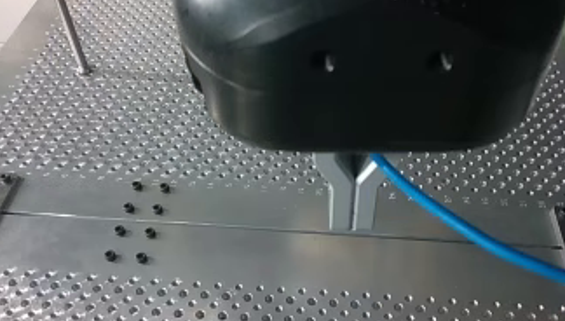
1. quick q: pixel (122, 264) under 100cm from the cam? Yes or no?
Yes
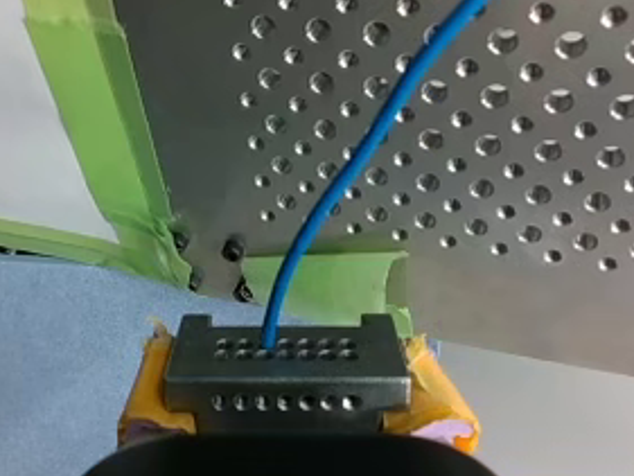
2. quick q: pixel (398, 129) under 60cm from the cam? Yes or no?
Yes
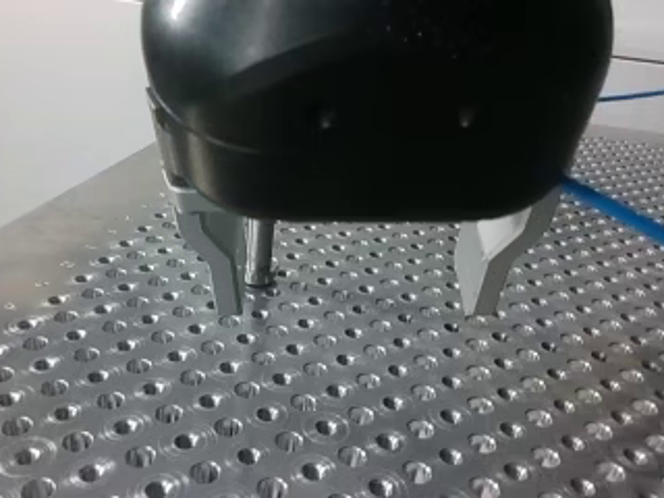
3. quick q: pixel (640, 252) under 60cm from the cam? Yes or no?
Yes
